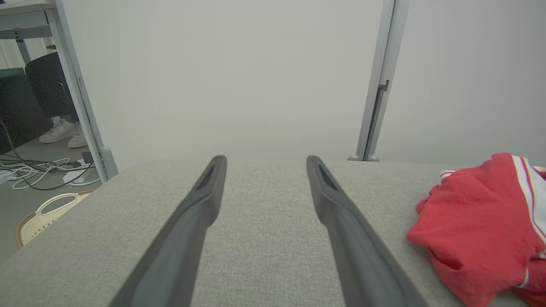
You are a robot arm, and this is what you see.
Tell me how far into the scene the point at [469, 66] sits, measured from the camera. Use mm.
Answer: Roughly 593 millimetres from the viewpoint.
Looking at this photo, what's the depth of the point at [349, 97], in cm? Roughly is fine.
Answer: 66 centimetres or so.
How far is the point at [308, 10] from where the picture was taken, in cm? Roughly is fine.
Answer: That's 57 centimetres.
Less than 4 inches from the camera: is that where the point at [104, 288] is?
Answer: nope
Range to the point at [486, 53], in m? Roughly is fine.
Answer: Looks like 0.57 metres.
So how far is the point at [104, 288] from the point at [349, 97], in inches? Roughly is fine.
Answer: Best guess: 27 inches.
